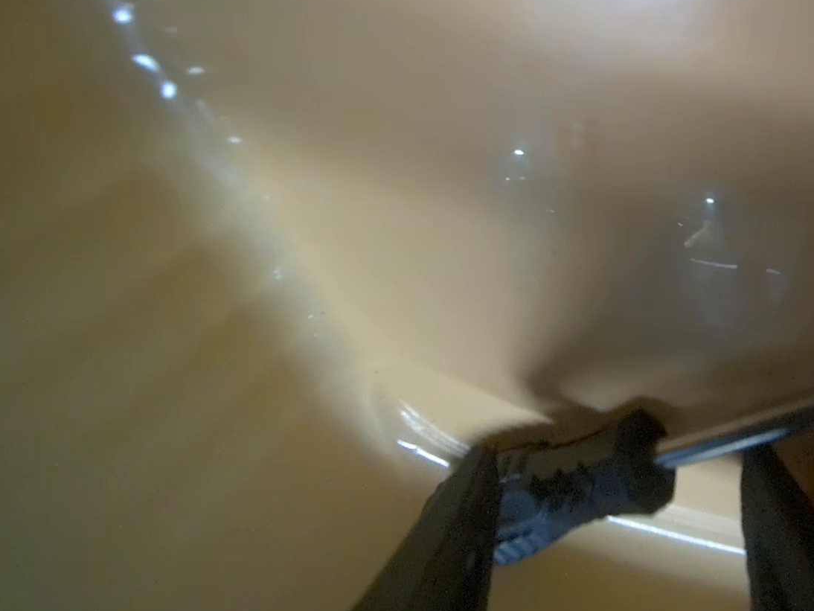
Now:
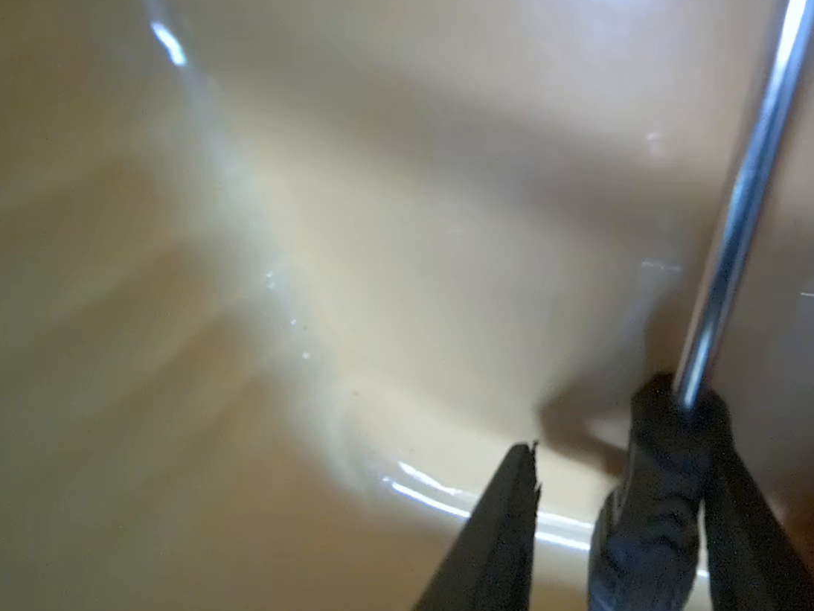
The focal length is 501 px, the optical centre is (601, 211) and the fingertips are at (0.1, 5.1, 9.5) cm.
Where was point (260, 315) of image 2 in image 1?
[280, 305]
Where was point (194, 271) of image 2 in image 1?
[214, 268]
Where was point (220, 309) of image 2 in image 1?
[242, 301]
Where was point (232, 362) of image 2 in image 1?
[258, 349]
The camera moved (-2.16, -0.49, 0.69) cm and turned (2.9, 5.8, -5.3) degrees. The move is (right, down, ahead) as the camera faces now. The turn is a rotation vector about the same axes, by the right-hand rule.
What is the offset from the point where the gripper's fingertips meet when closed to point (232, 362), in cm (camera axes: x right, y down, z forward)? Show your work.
Same point in image 1: (258, 349)
Lens distortion: small
With the camera's turn undone = (258, 349) rotated by (-2.9, -5.8, 5.3) degrees = (158, 351)
Shift in x = 158 − 232 = -74 px
Pixels from centre = 158 − 601 = -443 px
Depth = (focal length × move right − pixels from centre × move ahead) ÷ shift = (501 × (-2.16) − (-443) × 0.69) ÷ (-74) = (-1082.16 − (-305.67)) ÷ (-74) = -776.49 ÷ (-74) = 10.5 cm
Right of the camera ≈ -7.7 cm
Down from the camera ≈ 3.0 cm
From the fingertips = (right, down, depth) − fingertips = (-7.7, 3.0, 10.5) − (0.1, 5.1, 9.5) = (-7.8, -2.1, 1.0) cm
Between the fingers? no
